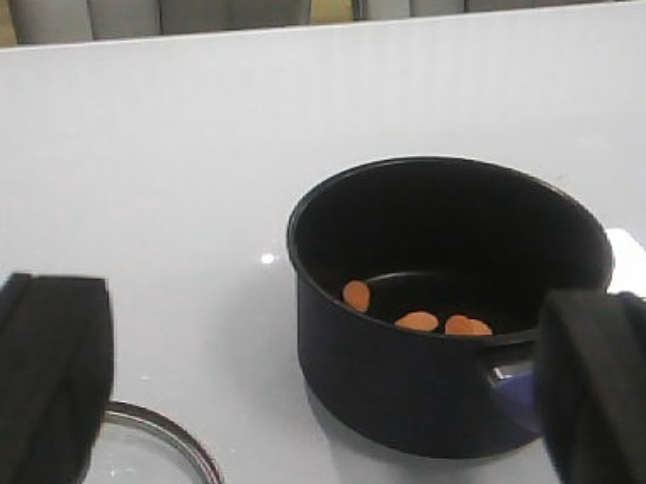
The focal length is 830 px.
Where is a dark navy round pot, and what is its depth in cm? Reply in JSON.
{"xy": [446, 235], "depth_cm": 53.5}
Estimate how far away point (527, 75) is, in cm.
85.9
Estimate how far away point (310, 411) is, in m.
0.45
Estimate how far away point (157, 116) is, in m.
0.77
